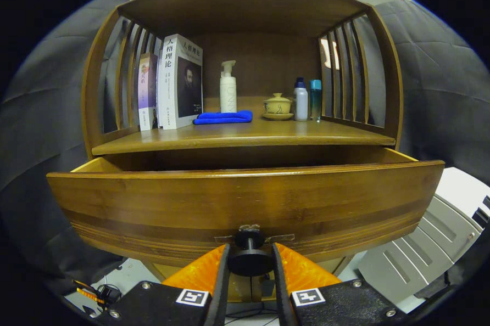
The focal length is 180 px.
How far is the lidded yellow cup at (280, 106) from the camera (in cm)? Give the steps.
Real size ≈ 7.1 cm
Edge pixels: (263, 104), (291, 108)
Apparent size = √((291 - 263)² + (108 - 104)²) = 28 px
Depth = focal length · real size / apparent size = 180 · 7.1 / 28 = 45.6 cm
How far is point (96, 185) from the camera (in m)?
0.135
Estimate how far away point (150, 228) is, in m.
0.152
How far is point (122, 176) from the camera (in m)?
0.134
